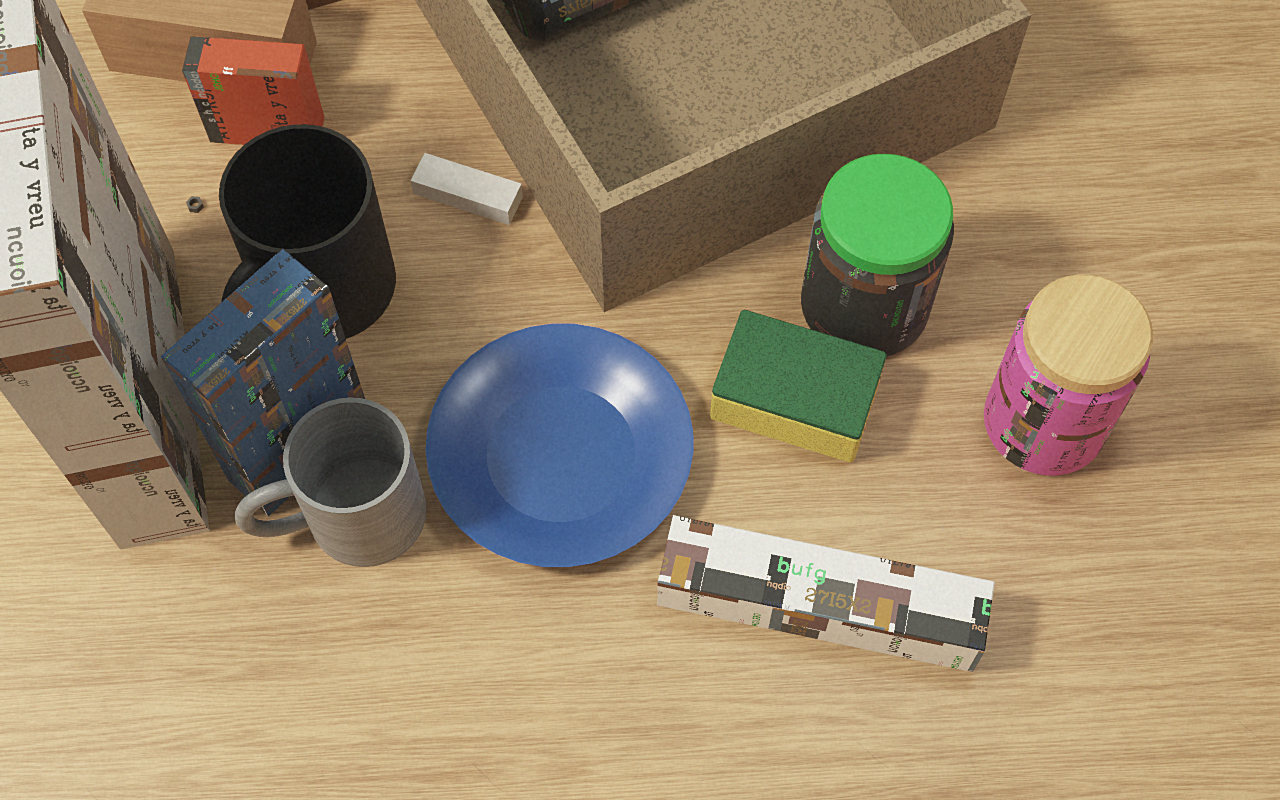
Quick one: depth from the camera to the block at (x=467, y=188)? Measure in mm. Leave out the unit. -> 1132
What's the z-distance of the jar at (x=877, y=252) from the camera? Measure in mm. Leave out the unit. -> 992
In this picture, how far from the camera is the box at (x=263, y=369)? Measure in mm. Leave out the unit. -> 928
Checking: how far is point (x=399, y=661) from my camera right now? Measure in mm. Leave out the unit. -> 1009
